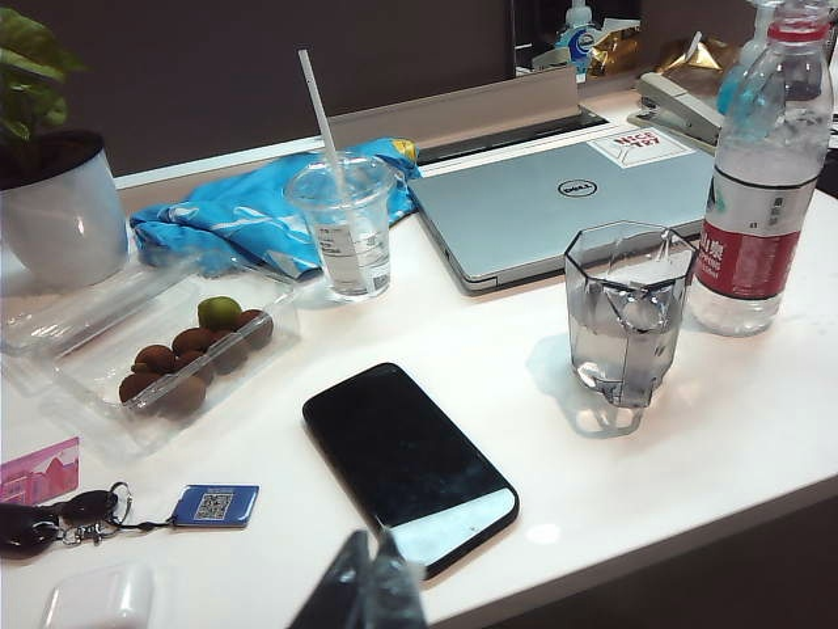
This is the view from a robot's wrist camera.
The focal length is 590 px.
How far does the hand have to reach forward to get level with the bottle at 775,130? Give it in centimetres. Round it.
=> 31cm.
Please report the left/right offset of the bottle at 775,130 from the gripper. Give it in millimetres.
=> It comes to 217mm to the right.
